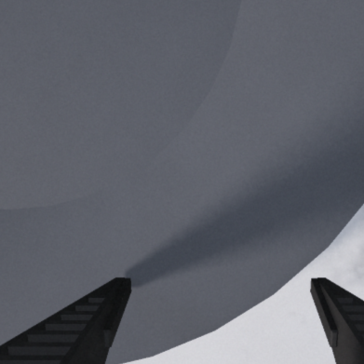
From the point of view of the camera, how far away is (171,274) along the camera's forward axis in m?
0.158

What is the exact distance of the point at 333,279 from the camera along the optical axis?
167 millimetres

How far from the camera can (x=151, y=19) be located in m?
0.143

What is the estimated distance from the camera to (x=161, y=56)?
14.6cm

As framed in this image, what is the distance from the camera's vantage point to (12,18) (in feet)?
0.481

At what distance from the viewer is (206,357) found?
0.181m

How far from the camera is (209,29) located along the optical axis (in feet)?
0.467

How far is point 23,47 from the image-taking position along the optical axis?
0.489 ft
